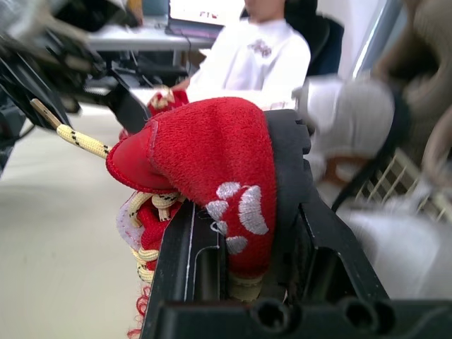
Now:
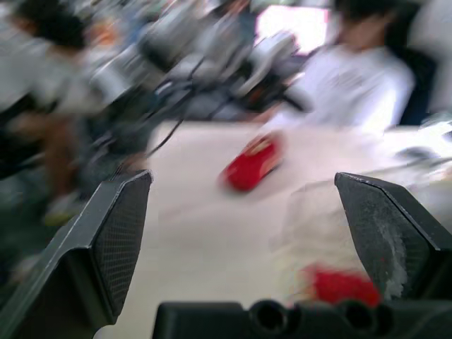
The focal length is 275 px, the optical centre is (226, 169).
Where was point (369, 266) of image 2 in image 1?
on the gripper
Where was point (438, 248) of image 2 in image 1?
on the gripper
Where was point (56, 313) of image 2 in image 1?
on the gripper
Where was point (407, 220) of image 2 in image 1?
on the gripper
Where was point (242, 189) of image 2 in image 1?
hidden
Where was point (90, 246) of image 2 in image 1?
on the gripper
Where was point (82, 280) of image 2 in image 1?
on the gripper
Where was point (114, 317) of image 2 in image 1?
on the gripper
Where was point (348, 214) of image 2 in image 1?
on the gripper
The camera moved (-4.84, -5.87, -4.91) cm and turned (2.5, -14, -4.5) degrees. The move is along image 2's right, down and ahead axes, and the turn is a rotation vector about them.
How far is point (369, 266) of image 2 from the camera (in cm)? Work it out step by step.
Match in image 1: it moves with the camera, so can't triangulate
Estimated depth ≈ 7.9 cm
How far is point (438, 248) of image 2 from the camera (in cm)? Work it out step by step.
Match in image 1: it moves with the camera, so can't triangulate
Estimated depth ≈ 5.8 cm
